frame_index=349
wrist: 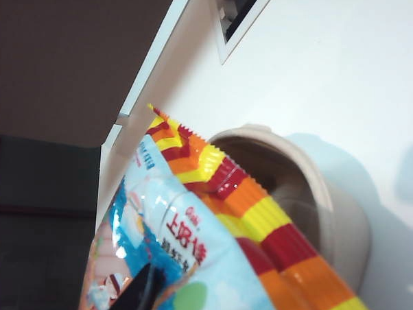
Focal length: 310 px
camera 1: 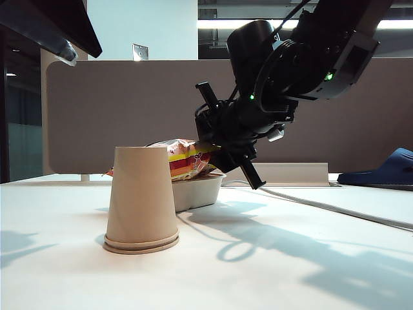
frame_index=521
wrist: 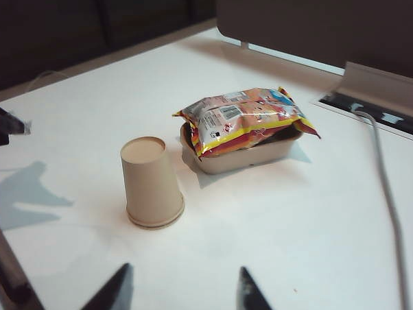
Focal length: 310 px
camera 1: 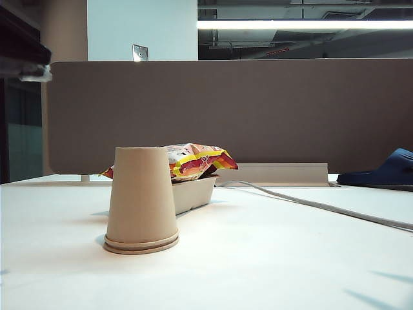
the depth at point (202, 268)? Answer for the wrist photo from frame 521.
347 millimeters
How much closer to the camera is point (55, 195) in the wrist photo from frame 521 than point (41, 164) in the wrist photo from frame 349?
2283 millimeters
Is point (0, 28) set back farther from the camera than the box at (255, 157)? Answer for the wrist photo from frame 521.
yes
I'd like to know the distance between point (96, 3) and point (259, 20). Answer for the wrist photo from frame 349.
219 millimeters
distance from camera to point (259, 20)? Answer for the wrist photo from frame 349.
244 millimeters
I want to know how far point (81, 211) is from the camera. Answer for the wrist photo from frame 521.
429 millimeters
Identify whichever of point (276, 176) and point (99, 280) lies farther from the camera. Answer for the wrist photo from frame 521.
point (276, 176)
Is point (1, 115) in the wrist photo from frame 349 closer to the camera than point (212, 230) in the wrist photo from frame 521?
no
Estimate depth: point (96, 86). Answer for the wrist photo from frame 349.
483 millimeters
